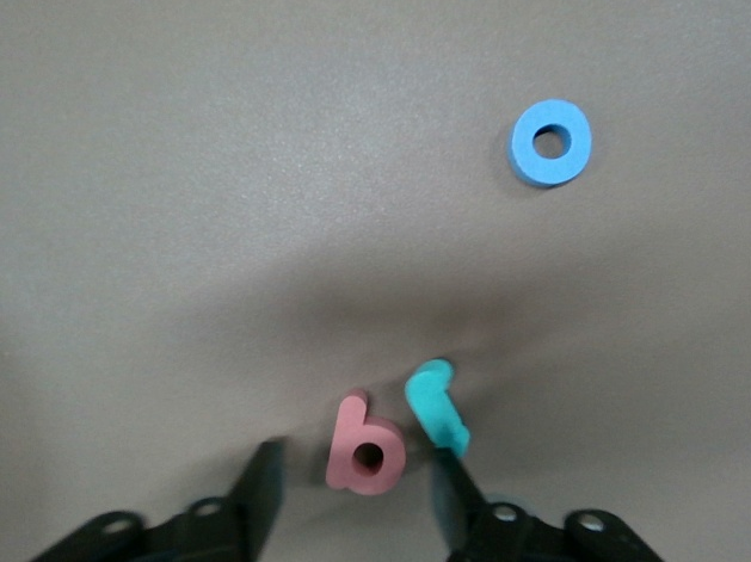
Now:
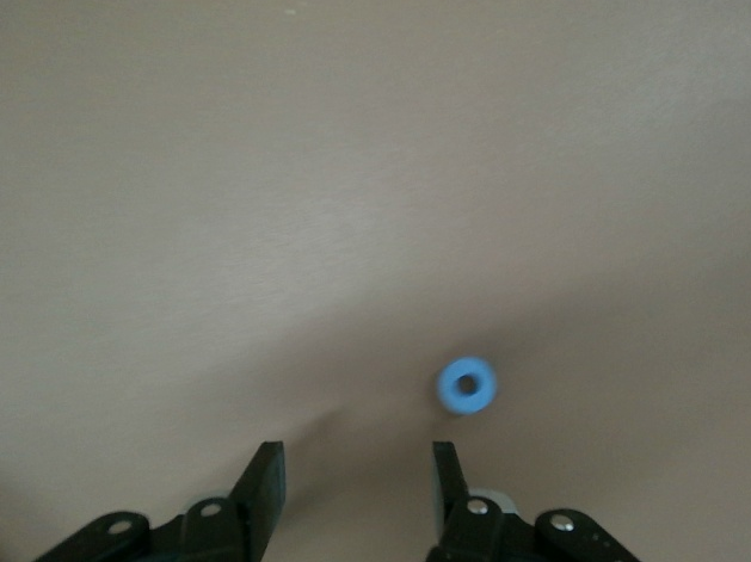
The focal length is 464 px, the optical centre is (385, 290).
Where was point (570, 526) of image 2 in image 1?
on the gripper
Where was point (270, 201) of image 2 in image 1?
out of view
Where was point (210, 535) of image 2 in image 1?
on the gripper
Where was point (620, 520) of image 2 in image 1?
[748, 368]
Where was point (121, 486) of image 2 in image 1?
[49, 253]
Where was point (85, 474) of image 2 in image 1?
[0, 232]
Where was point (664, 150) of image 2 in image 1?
out of view
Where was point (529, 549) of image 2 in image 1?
on the gripper
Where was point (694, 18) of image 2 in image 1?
out of view
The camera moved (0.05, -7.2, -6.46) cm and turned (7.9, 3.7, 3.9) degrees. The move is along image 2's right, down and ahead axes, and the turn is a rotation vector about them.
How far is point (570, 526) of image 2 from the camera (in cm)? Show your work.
Match in image 1: it moves with the camera, so can't triangulate
Depth ≈ 10.4 cm
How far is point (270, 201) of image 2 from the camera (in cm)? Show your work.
Match in image 1: out of view, so can't triangulate
Depth ≈ 21.4 cm
